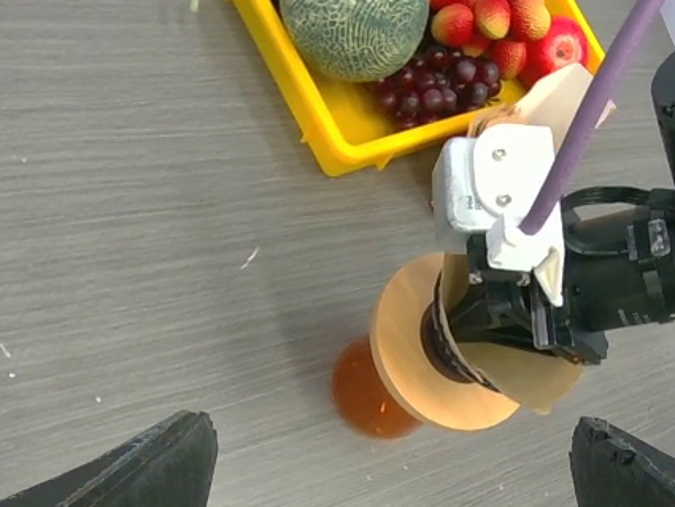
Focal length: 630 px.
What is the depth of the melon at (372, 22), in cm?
50.2
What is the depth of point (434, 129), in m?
0.551
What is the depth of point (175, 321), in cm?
47.2
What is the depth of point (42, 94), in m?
0.473
